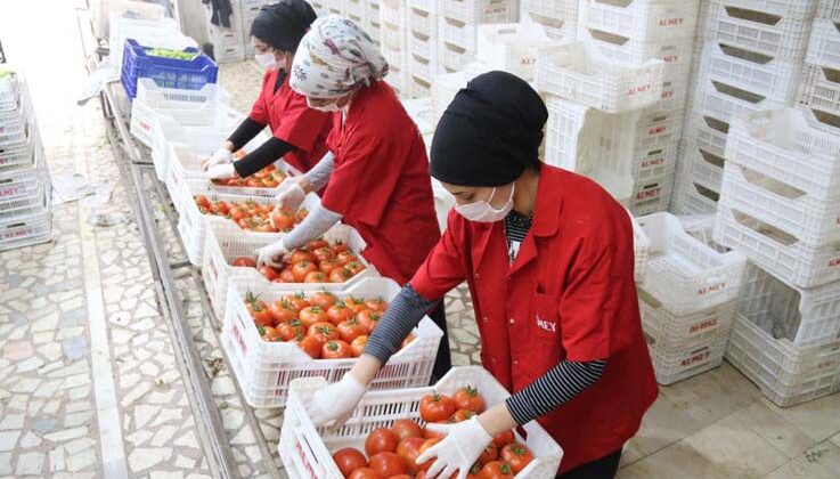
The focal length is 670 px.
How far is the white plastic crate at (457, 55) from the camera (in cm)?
571.9
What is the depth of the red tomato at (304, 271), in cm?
269.7
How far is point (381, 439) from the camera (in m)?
1.799
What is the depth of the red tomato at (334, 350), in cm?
216.4
